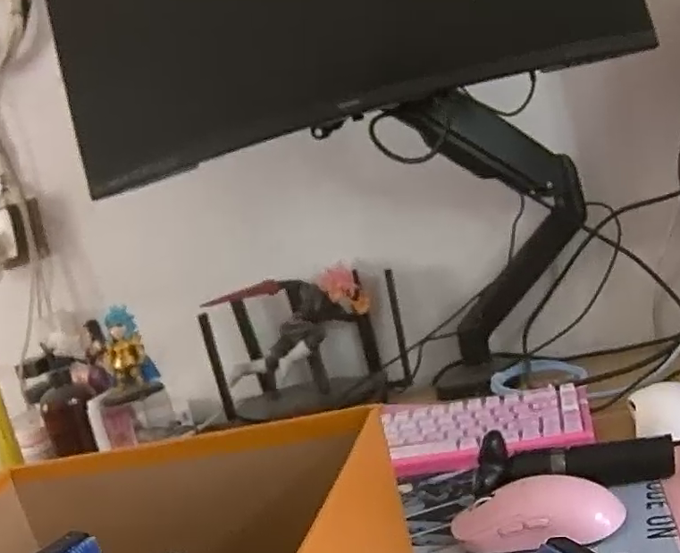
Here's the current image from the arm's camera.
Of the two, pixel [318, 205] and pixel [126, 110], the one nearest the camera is pixel [126, 110].
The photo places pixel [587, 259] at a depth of 808 mm.
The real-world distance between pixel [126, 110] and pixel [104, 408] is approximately 327 mm.
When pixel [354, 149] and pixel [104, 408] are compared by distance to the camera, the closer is pixel [104, 408].
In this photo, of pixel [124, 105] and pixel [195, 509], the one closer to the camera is pixel [195, 509].
